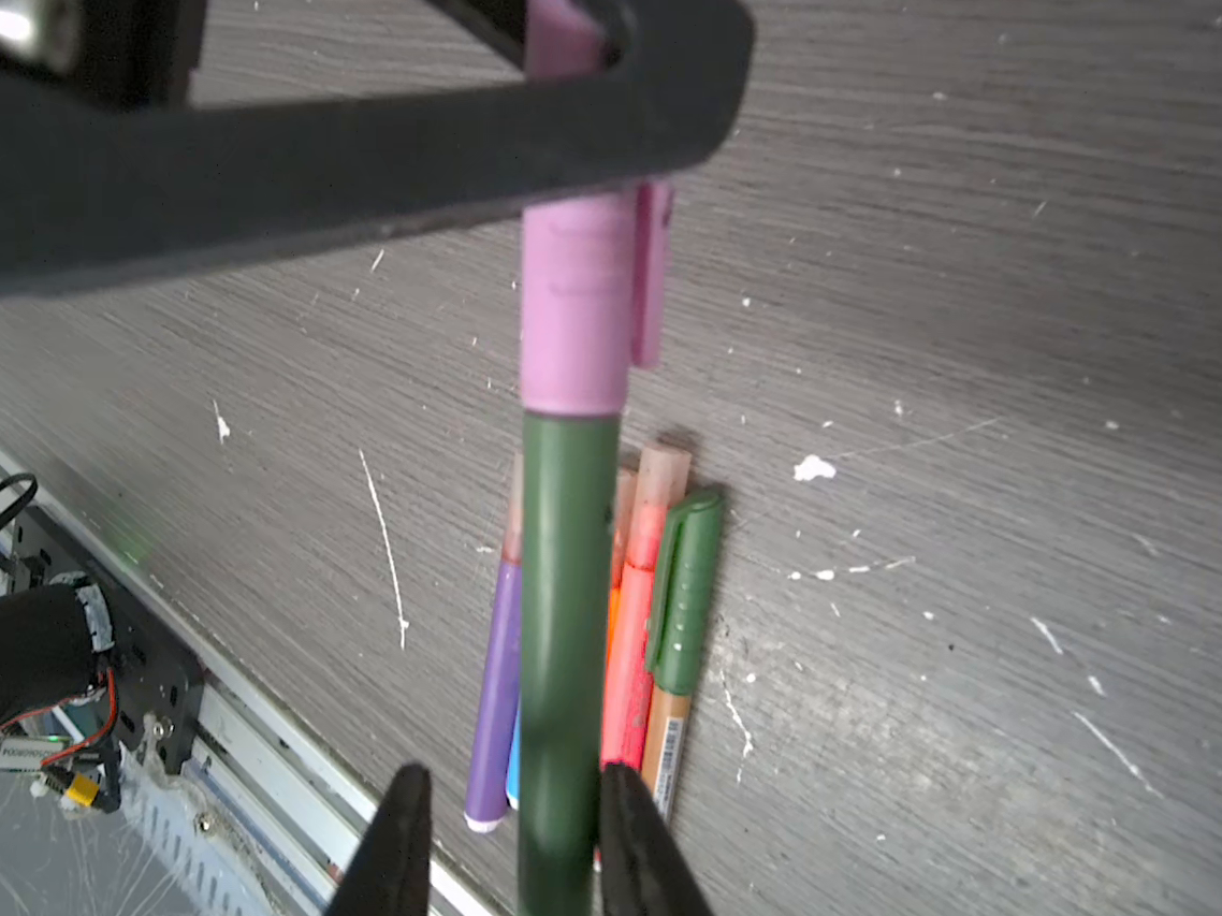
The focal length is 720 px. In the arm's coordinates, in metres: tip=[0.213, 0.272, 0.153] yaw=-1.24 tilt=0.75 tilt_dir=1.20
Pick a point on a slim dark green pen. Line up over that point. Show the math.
Slim dark green pen: at (567, 629)
Going straight down, the gripper lands at: (819, 571)
Error right in the image ≈ 0.012 m (measured in the arm's xy plane; from this camera angle, the point appears left of the landing spot)
Error up in the image ≈ 0.026 m (measured in the arm's xy plane; from this camera angle, the point appears below the landing spot)
Image right, in the arm's axes = (cos(yaw), sin(yaw)) = (cos(-1.24), sin(-1.24)) = (0.325, -0.946)
Image up, in the arm's axes = (-sin(yaw), cos(yaw)) = (0.946, 0.325)
Move = error right × image right + error up × image up = 0.012 × (0.325, -0.946) + 0.026 × (0.946, 0.325) = (0.028, -0.003) m
Goal = tip + move = (0.213, 0.272) + (0.028, -0.003) = (0.241, 0.269) m
Length of the move = √(0.028² + (-0.003)²) = 0.028 m
Lined up to begin with (within 0.02 m)? 0.028 ≥ 0.02, so no
